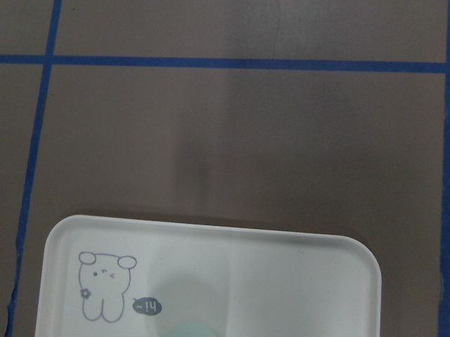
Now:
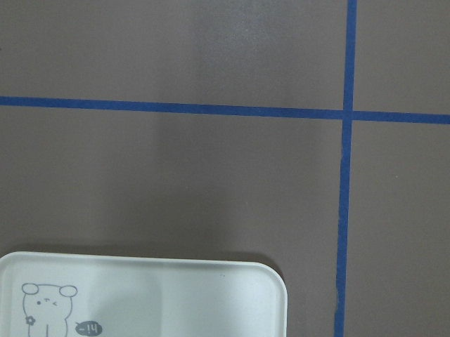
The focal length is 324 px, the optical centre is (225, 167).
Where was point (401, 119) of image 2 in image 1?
out of view
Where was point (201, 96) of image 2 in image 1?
[278, 51]
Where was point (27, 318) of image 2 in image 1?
[82, 291]
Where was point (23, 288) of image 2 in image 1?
[80, 257]
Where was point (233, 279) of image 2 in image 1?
[313, 257]
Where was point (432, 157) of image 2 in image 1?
out of view
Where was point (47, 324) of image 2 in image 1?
[103, 299]
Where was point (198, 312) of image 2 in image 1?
[272, 293]
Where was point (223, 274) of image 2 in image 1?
[301, 251]
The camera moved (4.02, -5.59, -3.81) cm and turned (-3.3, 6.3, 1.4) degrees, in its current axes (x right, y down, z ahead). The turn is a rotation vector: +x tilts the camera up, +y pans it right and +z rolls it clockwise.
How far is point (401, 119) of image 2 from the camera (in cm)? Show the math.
In image 1: out of view, so can't triangulate
Depth ~ 34.4 cm
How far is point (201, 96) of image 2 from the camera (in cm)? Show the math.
In image 1: (278, 51)
Lens distortion: small
Without the rotation = (278, 51) rotated by (3.3, -6.3, -1.4) degrees = (240, 30)
Disparity in y = 30 - 96 = -66 px
Pixels from centre = 30 - 167 = -137 px
Depth = (focal length * move down - pixels from centre * move ahead) / disparity = (324 * (-5.59) - (-137) * (-3.81)) / (-66) = (-1811.16 - 521.97) / (-66) = -2333.13 / (-66) = 35.4 cm
